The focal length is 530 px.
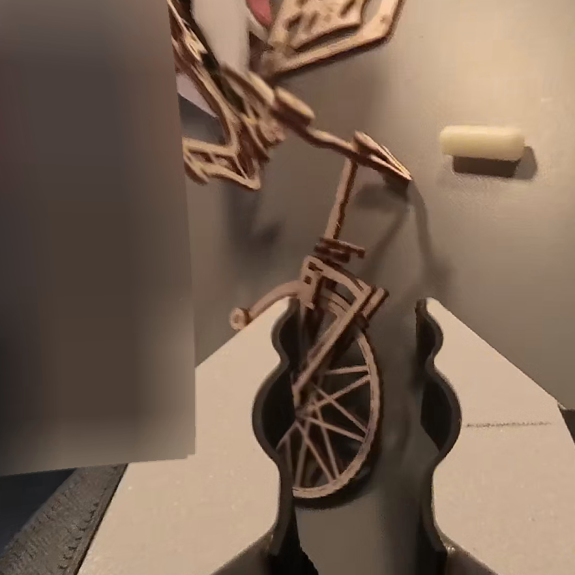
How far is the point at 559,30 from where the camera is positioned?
0.543ft

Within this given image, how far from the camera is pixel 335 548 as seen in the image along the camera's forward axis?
0.495 feet

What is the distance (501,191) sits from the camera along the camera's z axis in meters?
0.158

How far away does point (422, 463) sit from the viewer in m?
0.141

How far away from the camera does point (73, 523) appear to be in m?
0.075

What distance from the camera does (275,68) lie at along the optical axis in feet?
0.960

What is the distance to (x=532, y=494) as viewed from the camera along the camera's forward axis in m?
0.070

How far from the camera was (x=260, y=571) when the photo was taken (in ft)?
0.219

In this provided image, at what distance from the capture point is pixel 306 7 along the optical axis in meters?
0.291
